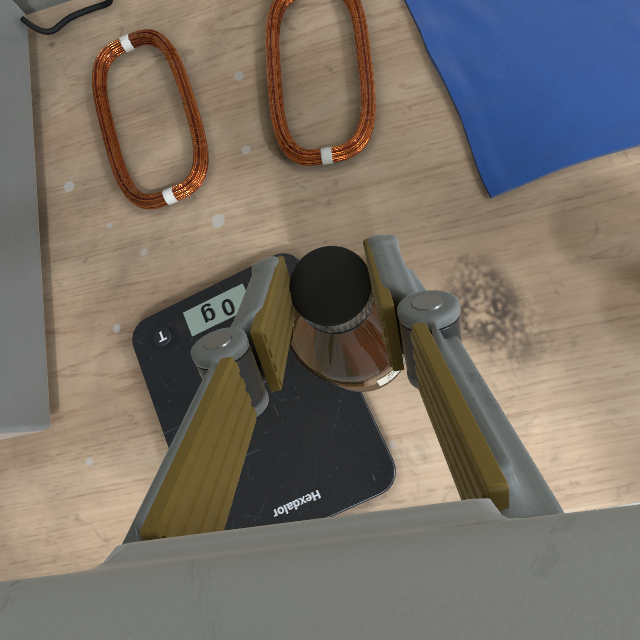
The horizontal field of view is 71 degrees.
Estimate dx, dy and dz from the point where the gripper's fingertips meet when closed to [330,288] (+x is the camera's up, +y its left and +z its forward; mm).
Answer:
(3, -1, 9)

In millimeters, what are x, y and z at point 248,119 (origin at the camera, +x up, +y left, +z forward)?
(201, 72, 451)

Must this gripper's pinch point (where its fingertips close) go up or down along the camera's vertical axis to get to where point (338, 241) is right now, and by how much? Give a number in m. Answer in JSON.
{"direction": "up", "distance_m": 0.062}

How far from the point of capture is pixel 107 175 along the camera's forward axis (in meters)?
0.464

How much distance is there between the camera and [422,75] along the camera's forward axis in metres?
0.431

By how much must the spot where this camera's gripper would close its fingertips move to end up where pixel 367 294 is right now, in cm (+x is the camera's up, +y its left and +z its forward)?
(0.0, -1.5, 0.6)

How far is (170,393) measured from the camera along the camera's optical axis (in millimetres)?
392

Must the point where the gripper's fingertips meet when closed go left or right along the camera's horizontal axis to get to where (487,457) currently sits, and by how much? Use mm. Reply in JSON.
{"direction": "right", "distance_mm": 26}

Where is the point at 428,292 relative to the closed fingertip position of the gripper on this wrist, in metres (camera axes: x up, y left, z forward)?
(-0.002, -0.028, -0.043)

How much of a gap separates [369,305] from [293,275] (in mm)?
34

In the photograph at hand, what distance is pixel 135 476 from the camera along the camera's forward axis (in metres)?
0.401

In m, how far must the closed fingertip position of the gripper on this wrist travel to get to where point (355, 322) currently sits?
0.022

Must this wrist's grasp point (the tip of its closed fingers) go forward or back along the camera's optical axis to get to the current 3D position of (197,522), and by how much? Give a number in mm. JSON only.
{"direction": "back", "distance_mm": 79}

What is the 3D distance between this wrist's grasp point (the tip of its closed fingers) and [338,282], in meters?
0.011

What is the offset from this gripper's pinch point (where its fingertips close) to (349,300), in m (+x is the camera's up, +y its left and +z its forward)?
(-0.002, -0.008, 0.006)

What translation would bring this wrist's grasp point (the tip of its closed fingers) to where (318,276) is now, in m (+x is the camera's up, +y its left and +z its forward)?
(0.008, 0.004, 0.011)

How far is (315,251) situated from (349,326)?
3.4cm

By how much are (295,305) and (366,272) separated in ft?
0.103

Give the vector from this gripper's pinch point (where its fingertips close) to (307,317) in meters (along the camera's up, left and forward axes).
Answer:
(-0.009, 0.008, 0.008)

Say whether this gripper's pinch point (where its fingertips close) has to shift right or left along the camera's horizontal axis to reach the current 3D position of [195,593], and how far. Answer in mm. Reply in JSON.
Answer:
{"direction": "left", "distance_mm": 17}
